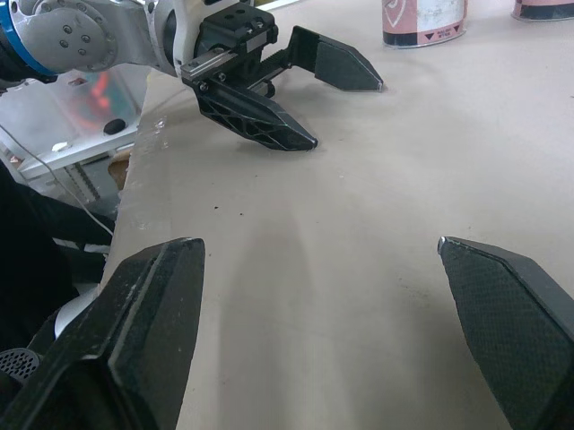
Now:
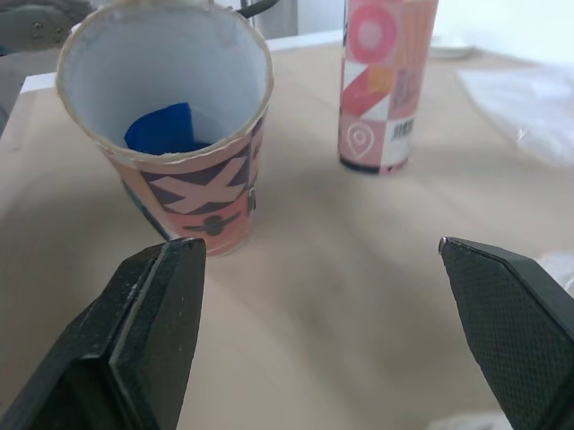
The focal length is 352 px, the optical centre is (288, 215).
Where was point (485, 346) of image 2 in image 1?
on the gripper
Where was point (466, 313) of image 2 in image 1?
on the gripper
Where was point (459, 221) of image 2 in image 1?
out of view
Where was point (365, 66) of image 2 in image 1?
out of view
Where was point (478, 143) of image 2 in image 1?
out of view
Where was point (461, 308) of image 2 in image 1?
on the gripper
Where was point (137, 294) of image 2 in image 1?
on the gripper
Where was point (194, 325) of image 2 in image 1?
on the gripper
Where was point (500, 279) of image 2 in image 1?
on the gripper
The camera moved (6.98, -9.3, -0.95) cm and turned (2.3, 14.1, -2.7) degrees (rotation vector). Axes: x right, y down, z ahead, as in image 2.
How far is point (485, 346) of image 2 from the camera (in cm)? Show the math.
Same point in image 1: it moves with the camera, so can't triangulate
Estimated depth ≈ 7.9 cm
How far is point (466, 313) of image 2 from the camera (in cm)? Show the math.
Same point in image 1: it moves with the camera, so can't triangulate
Estimated depth ≈ 8.8 cm
